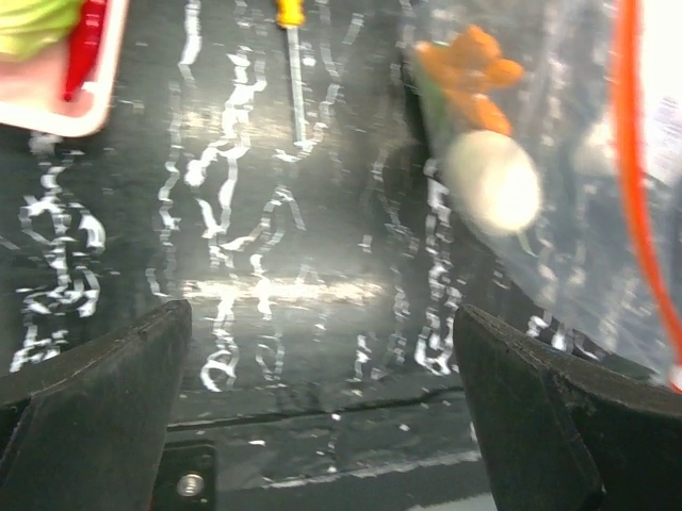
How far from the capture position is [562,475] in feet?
0.27

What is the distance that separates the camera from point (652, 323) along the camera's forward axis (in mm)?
575

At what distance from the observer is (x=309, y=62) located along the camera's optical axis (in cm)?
38.0

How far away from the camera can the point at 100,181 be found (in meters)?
0.34

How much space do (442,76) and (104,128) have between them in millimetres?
266

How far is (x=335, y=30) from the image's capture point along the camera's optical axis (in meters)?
0.38

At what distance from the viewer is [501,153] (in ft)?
1.05

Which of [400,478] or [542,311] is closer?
[400,478]

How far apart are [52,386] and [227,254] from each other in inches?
12.02

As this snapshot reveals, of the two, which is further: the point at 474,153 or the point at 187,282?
the point at 187,282

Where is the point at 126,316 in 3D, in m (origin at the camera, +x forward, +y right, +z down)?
(0.358, -0.170, 0.049)

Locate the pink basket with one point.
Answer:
[1, 101]

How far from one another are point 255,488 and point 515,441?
1.247ft

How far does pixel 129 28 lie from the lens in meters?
0.33

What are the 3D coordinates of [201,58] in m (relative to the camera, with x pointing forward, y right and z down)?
(0.351, -0.107, -0.152)

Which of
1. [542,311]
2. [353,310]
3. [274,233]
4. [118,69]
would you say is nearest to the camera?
[118,69]

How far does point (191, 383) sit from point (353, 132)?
0.841ft

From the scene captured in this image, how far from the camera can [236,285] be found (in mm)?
386
